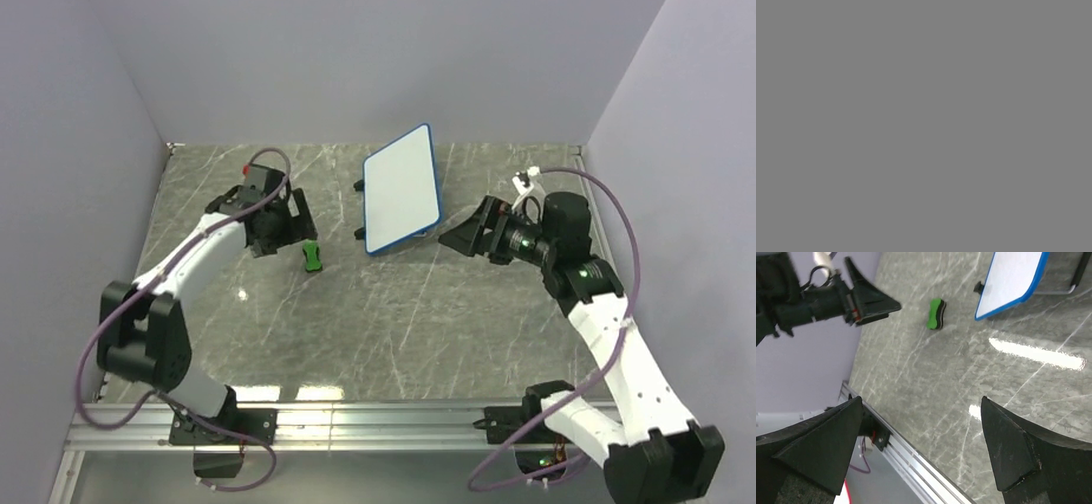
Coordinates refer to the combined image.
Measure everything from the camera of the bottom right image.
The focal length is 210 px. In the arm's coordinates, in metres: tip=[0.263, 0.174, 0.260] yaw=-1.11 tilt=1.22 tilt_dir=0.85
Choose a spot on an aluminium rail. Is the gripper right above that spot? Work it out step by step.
Aluminium rail: pixel (908, 456)
Going straight down, the gripper lands at: (1043, 409)
Gap right in the image ≈ -0.326 m
Gap up in the image ≈ -0.117 m
Image right, in the arm's axes = (cos(yaw), sin(yaw)) = (cos(-1.11), sin(-1.11)) = (0.445, -0.896)
Image up, in the arm's axes = (-sin(yaw), cos(yaw)) = (0.896, 0.445)
Move = gap right × image right + gap up × image up = -0.326 × (0.445, -0.896) + (-0.117) × (0.896, 0.445) = (-0.250, 0.240) m
Target = tip + move = (0.263, 0.174) + (-0.250, 0.240) = (0.013, 0.414) m
Length of the move = √((-0.250)² + 0.240²) = 0.347 m
Lined up (within 0.02 m)? 0.347 ≥ 0.02, so no
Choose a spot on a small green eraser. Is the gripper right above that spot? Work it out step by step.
Small green eraser: pixel (936, 314)
Going straight down, the gripper lands at: (1043, 409)
Gap right in the image ≈ -0.204 m
Gap up in the image ≈ 0.223 m
Image right, in the arm's axes = (cos(yaw), sin(yaw)) = (cos(-1.11), sin(-1.11)) = (0.445, -0.896)
Image up, in the arm's axes = (-sin(yaw), cos(yaw)) = (0.896, 0.445)
Move = gap right × image right + gap up × image up = -0.204 × (0.445, -0.896) + 0.223 × (0.896, 0.445) = (0.109, 0.282) m
Target = tip + move = (0.263, 0.174) + (0.109, 0.282) = (0.372, 0.456) m
Length of the move = √(0.109² + 0.282²) = 0.302 m
Lined up (within 0.02 m)? 0.302 ≥ 0.02, so no
